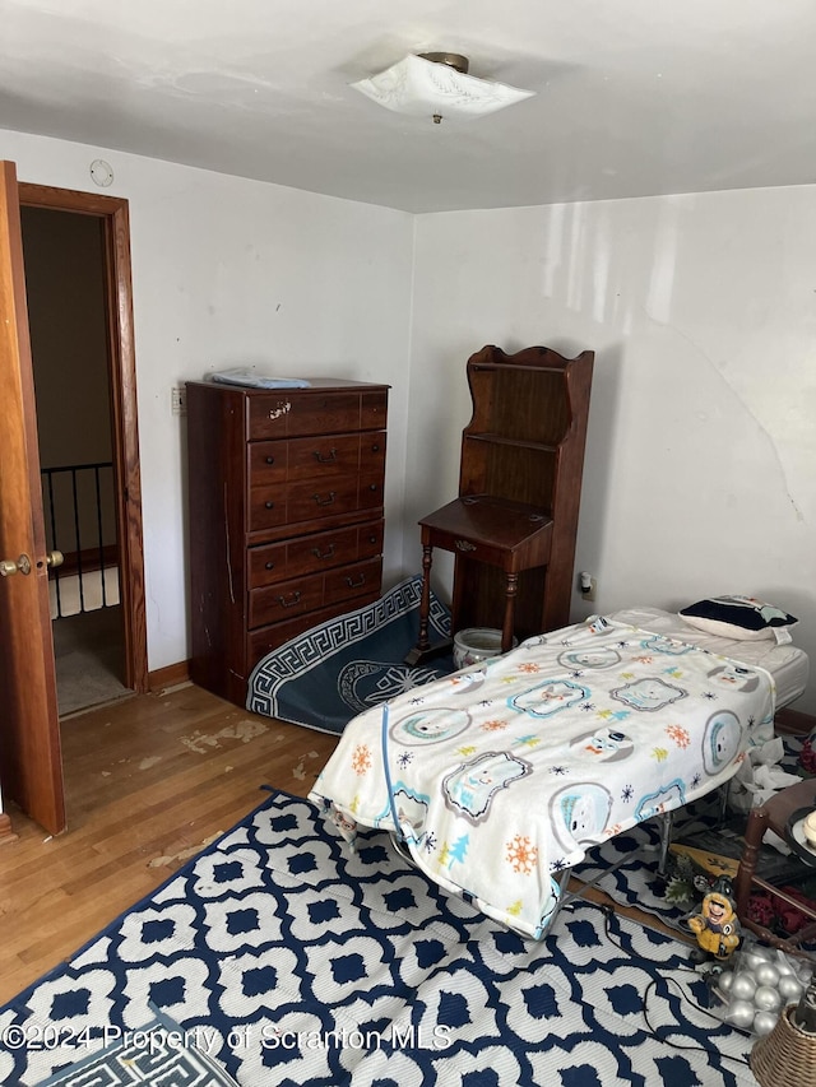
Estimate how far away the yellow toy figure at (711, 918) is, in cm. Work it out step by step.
Edges: (708, 885), (724, 960)
True size ≈ 20.5 cm
Apparent size = √((724 - 708)² + (960 - 885)²) = 77 px
Focal length ≈ 810 px
Distance from the camera = focal length × true size / apparent size = 810 × 20.5 / 77 = 215.6 cm
